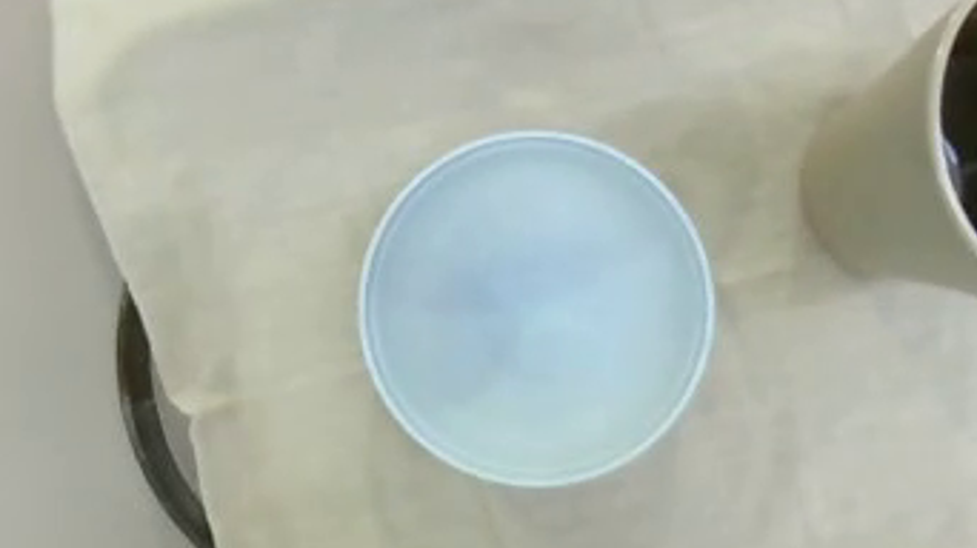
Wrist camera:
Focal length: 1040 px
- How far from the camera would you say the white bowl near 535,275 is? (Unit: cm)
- around 35.4cm
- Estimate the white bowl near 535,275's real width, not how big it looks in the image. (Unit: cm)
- around 11.9cm
